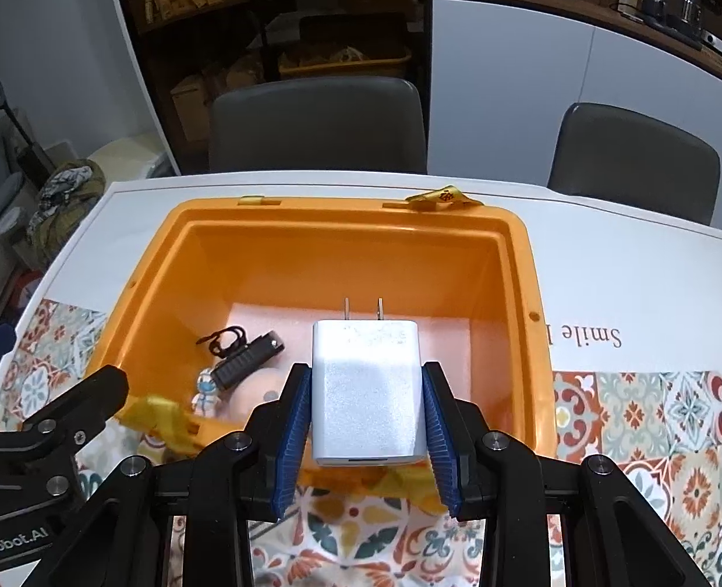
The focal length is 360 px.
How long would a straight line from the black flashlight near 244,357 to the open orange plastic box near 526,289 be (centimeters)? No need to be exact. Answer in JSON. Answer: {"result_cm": 23}
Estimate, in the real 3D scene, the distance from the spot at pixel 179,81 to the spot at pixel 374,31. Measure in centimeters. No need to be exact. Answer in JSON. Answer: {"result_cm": 69}
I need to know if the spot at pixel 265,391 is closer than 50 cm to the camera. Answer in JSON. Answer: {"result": true}
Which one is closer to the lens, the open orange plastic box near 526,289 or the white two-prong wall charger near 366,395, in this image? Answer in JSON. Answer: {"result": "white two-prong wall charger"}
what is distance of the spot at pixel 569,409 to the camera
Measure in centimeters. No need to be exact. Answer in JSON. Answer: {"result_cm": 30}
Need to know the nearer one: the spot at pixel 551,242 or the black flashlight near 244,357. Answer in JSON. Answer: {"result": "black flashlight near 244,357"}
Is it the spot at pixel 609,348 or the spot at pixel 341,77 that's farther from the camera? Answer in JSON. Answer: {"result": "spot at pixel 341,77"}
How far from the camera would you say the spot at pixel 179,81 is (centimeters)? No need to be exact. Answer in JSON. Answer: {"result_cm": 95}
